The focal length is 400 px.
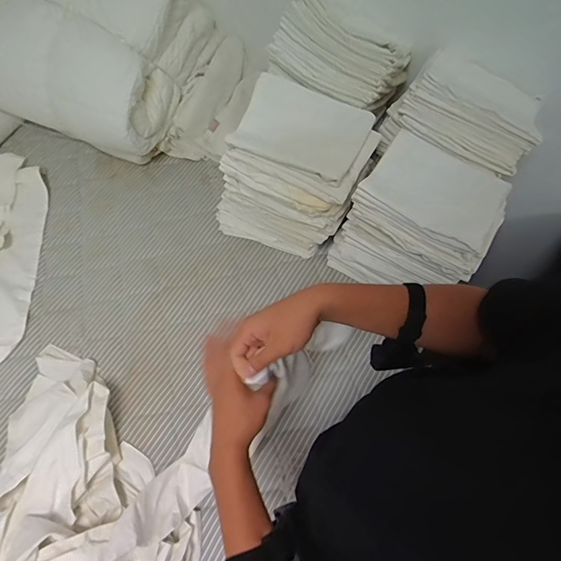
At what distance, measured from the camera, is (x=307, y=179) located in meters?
0.807

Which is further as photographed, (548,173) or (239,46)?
(239,46)

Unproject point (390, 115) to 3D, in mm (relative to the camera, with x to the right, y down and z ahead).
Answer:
(241, -363, 872)

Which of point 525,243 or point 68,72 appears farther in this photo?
point 525,243

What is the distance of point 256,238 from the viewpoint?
1.057 meters

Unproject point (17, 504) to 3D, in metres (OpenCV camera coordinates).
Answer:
(-0.485, 0.414, 0.734)

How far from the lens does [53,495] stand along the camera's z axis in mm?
742

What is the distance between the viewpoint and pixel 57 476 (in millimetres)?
753

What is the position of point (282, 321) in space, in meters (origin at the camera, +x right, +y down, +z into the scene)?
(0.003, 0.050, 0.481)

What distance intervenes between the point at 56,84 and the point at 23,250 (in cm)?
44.1

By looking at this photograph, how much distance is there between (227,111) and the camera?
1141 millimetres

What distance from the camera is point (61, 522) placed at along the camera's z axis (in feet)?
2.380

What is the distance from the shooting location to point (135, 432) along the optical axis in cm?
86.7

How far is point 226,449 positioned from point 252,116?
65.7cm

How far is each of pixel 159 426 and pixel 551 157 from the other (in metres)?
1.091

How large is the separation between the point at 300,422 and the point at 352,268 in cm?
38.7

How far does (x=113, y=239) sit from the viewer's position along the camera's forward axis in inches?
42.80

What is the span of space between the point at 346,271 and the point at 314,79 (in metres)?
0.449

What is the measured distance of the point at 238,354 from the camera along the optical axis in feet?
1.667

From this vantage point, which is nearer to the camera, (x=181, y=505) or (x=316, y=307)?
(x=316, y=307)

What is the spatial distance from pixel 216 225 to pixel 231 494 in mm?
741

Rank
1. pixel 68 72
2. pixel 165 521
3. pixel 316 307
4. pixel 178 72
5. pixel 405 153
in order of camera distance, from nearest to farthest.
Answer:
pixel 316 307 → pixel 165 521 → pixel 405 153 → pixel 68 72 → pixel 178 72

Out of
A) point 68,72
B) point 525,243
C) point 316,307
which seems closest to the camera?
point 316,307
